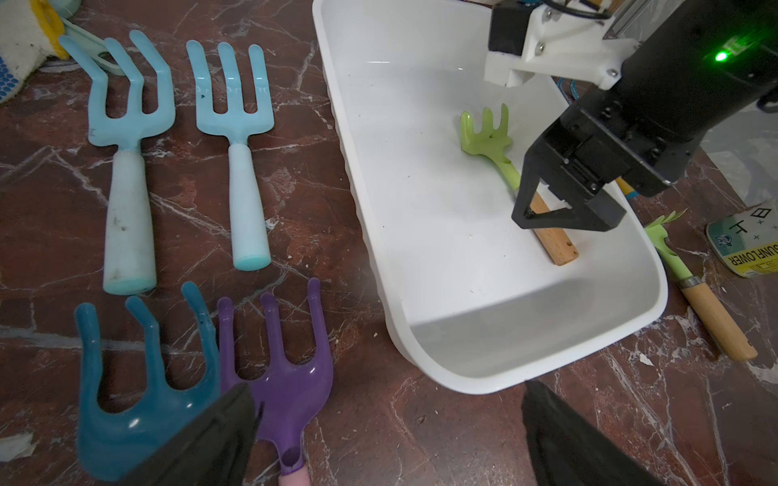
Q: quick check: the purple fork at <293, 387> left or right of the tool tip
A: left
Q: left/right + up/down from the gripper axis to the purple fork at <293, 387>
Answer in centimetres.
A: 6.4 left and 7.8 down
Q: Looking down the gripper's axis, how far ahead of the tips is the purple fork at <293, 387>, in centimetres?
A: 6.0
